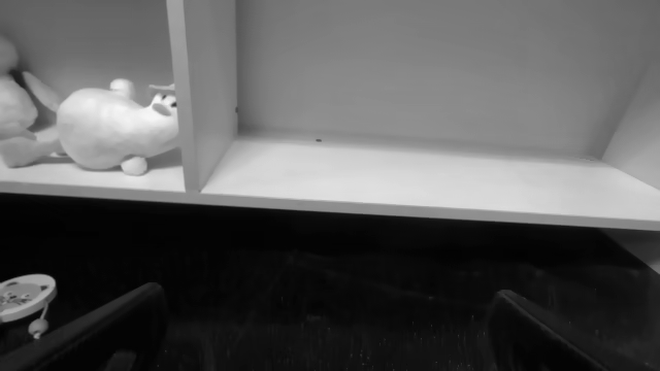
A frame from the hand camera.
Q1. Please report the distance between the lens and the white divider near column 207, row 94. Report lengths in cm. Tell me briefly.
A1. Depth: 31.2cm.

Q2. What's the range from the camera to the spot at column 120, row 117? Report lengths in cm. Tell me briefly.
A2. Roughly 30.4cm.

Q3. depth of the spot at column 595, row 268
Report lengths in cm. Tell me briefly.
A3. Roughly 38.8cm.

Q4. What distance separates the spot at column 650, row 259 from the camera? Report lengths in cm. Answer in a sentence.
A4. The spot at column 650, row 259 sits about 40.1cm away.

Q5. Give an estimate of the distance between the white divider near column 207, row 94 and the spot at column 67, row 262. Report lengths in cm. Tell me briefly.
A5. Straight line: 22.1cm.

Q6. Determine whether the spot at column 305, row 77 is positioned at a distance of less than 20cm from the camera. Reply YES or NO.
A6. NO

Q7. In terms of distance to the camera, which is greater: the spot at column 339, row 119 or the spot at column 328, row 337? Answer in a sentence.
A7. The spot at column 339, row 119 is farther.

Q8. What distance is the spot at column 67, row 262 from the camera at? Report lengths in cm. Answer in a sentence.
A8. It's roughly 33.5cm from the lens.

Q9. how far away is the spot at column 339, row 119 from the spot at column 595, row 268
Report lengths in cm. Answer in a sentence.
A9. That's roughly 36.1cm.

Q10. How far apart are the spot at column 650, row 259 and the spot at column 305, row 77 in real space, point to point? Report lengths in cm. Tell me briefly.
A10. Looks like 47.7cm.

